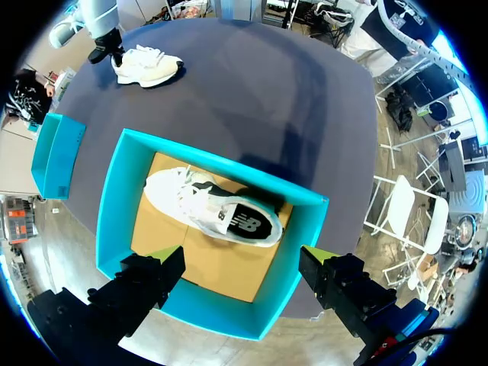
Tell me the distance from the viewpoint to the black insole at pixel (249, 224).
Approx. 305 millimetres.
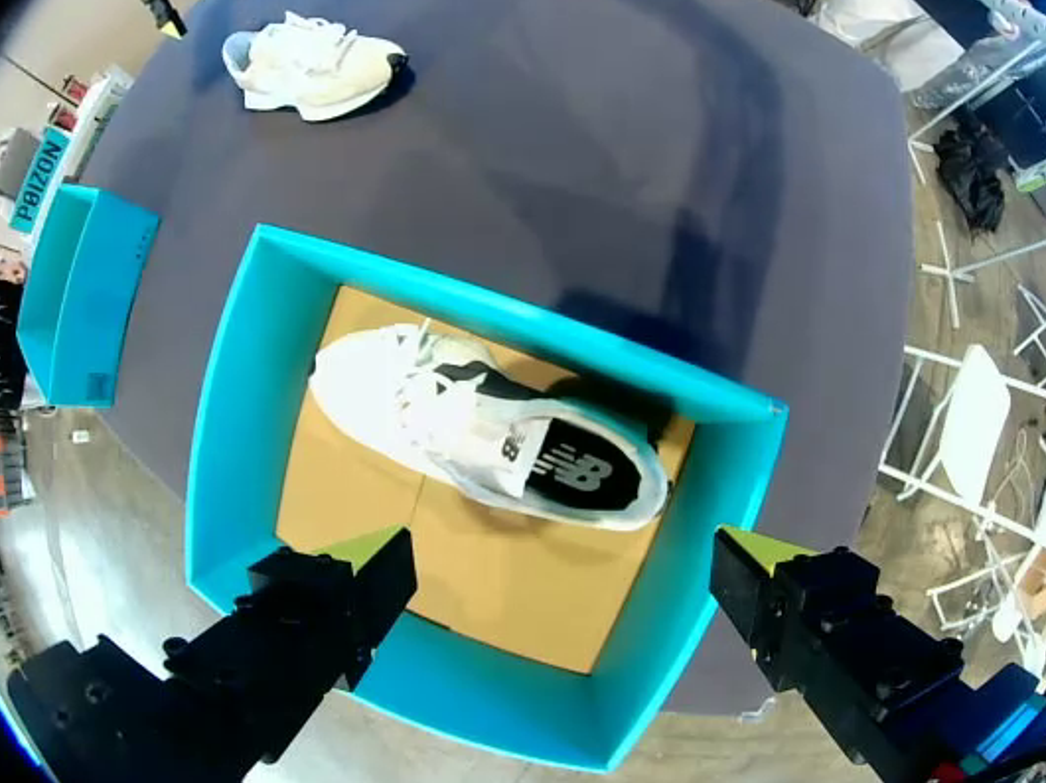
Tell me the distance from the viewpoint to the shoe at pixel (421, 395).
Approx. 271 millimetres.
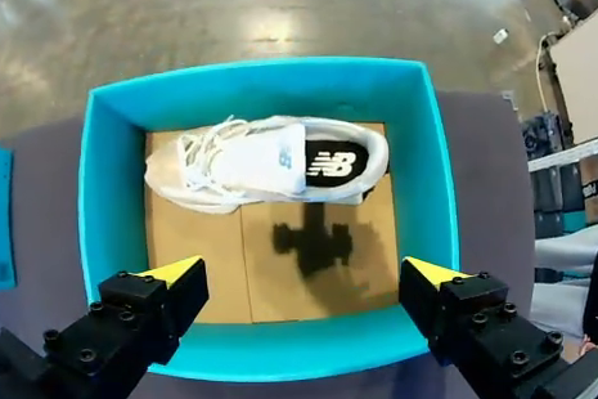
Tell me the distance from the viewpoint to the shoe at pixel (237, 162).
Approx. 257 millimetres.
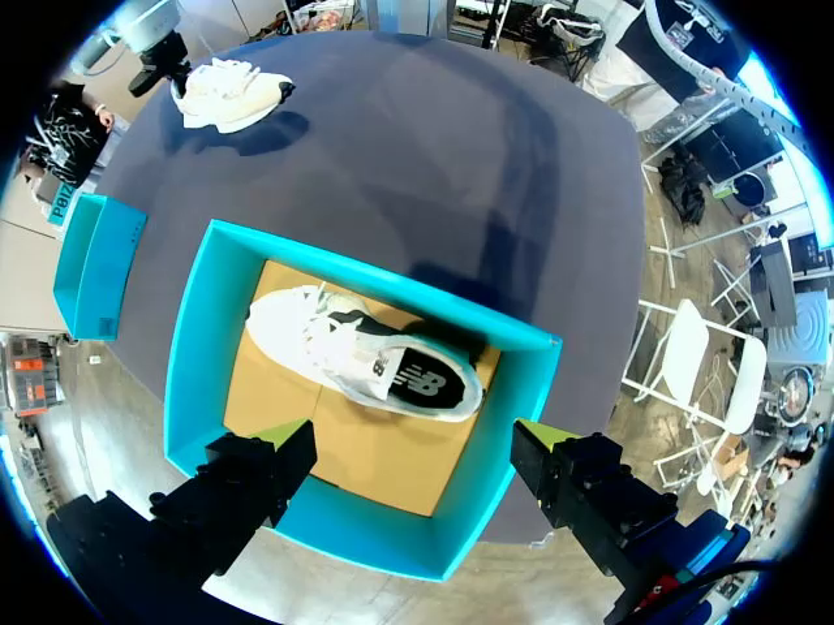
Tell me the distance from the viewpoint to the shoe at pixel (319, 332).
Approx. 271 millimetres.
